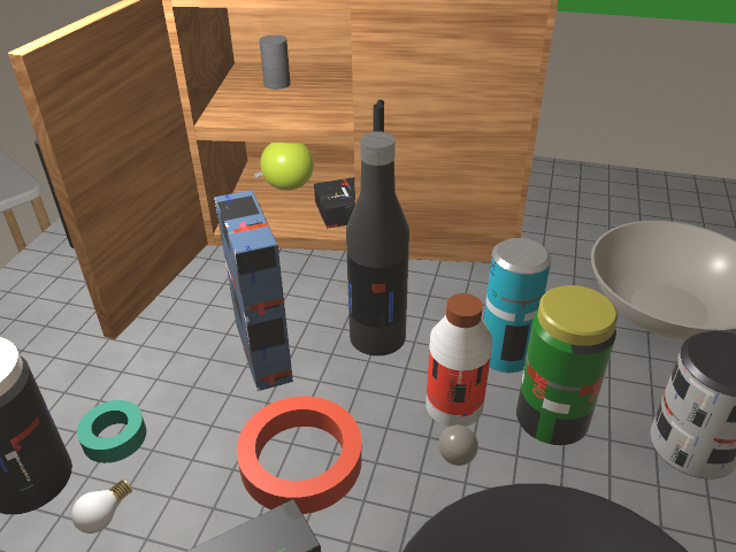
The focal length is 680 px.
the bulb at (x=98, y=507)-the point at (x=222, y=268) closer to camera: the bulb at (x=98, y=507)
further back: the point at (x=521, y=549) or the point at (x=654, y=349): the point at (x=654, y=349)
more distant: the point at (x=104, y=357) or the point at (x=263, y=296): the point at (x=104, y=357)
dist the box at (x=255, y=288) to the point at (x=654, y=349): 16.5 inches
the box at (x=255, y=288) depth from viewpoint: 23.2 inches
